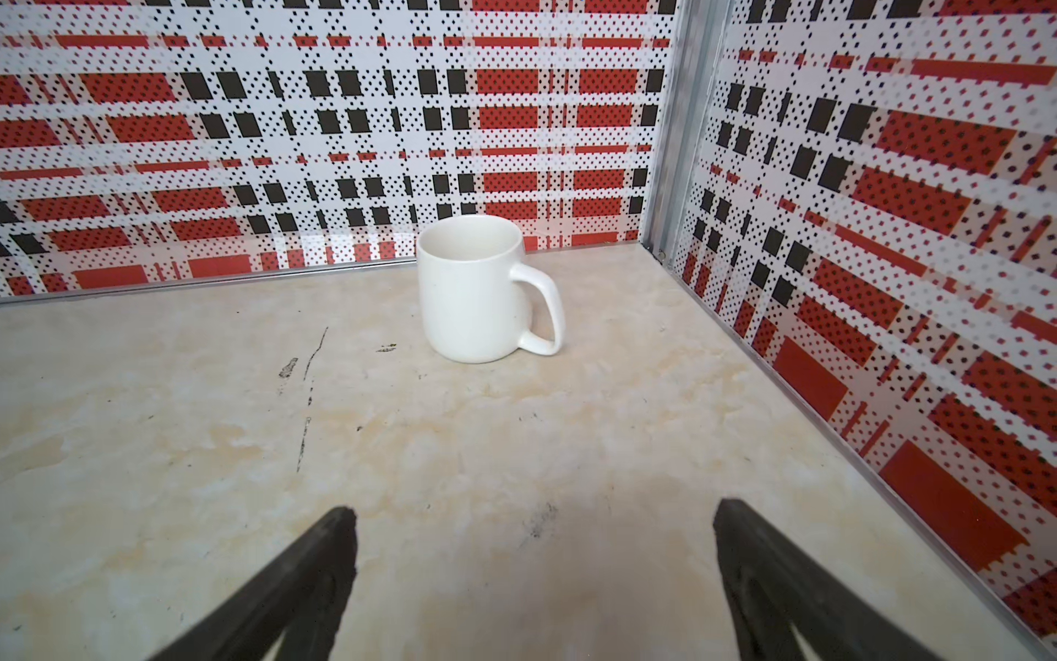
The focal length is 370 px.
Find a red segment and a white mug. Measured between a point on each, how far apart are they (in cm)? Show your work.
Red segment: pixel (805, 375), depth ≈ 33.3 cm
White mug: pixel (475, 285), depth ≈ 25.9 cm
Difference in the image plane ≈ 29.3 cm
Depth difference = 33.3 − 25.9 = 7.4 cm
Total distance = √(difference in the image plane² + depth difference²) = √(29.3² + 7.4²) = 30.2 cm
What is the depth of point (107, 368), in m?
0.30
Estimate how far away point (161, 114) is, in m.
0.36
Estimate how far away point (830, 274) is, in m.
0.30
